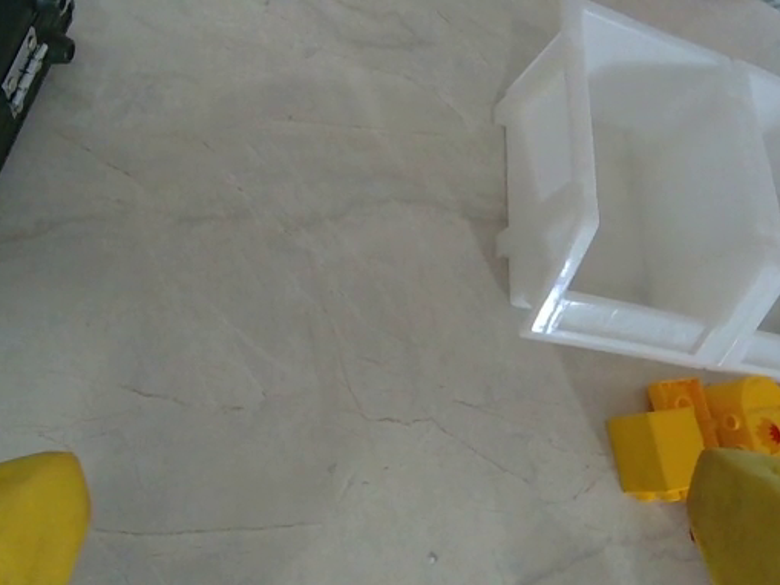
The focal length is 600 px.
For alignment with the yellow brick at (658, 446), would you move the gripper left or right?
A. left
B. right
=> B
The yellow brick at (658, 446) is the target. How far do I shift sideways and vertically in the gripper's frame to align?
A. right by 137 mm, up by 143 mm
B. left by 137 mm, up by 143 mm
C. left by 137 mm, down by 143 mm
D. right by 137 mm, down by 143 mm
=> D
